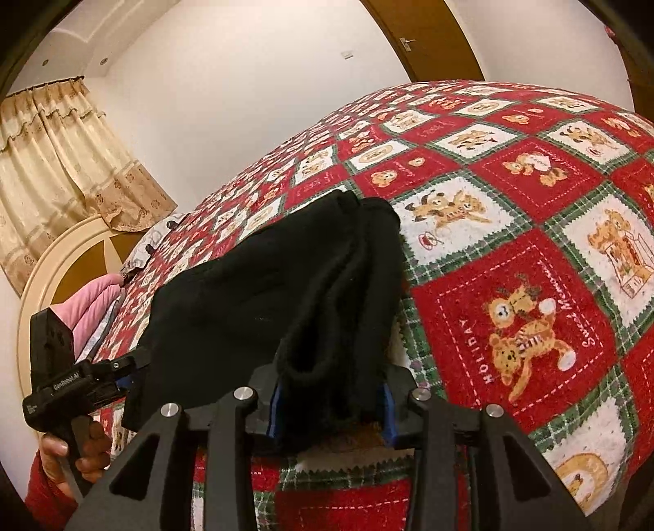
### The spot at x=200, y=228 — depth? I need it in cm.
63.8 centimetres

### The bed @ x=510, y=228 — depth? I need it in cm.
12.3 centimetres

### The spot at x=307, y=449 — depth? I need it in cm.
10.8 centimetres

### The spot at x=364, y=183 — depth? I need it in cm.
25.2 centimetres

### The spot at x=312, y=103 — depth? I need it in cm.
186.5 centimetres

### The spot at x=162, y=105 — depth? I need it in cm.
157.2 centimetres

